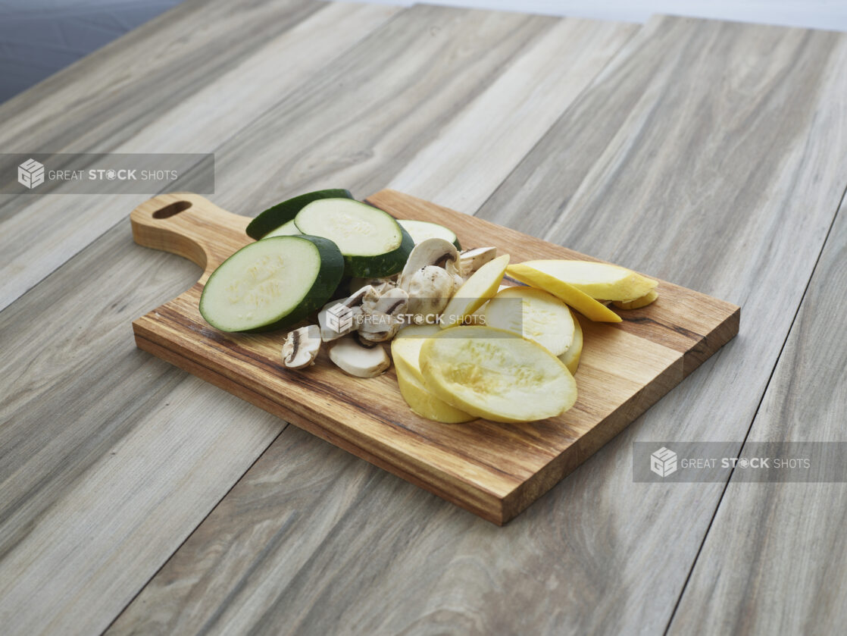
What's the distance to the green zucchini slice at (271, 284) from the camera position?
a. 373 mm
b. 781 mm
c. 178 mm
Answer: b
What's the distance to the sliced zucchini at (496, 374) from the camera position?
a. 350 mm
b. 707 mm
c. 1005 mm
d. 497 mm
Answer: b
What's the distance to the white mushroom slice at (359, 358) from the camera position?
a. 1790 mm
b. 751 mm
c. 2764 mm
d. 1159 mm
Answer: b
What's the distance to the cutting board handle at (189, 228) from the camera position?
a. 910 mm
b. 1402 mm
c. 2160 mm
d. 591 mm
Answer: a
